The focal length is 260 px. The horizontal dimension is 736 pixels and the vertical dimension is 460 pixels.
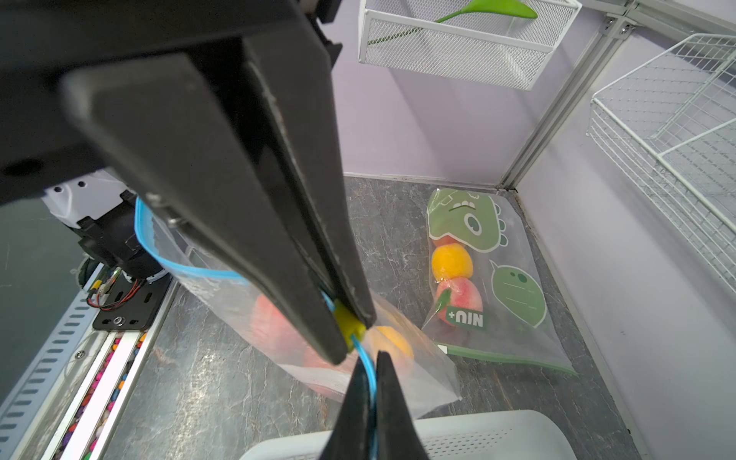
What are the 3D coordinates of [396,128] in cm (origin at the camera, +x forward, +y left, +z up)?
(60.5, -6.4, 20.7)

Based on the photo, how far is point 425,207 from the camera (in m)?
0.613

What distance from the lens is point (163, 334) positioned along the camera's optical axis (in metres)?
0.377

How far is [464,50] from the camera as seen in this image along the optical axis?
1.162 ft

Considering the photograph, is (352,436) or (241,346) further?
(241,346)

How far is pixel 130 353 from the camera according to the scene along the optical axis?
1.175 feet

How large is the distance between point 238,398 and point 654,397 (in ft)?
1.981

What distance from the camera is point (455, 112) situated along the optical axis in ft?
1.911

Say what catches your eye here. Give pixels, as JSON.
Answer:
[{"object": "zipper", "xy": [191, 266]}]

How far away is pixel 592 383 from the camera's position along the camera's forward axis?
1.397 ft

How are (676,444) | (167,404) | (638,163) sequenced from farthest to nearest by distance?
(676,444) > (167,404) > (638,163)

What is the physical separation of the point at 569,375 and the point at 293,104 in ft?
1.871

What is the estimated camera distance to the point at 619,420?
398mm

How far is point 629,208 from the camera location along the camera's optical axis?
43.8 cm

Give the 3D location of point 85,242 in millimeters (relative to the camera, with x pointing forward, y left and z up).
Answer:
(299, 330, -20)

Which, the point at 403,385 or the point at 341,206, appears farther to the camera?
the point at 403,385

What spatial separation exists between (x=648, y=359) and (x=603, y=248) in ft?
0.562

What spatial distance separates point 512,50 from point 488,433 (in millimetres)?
453
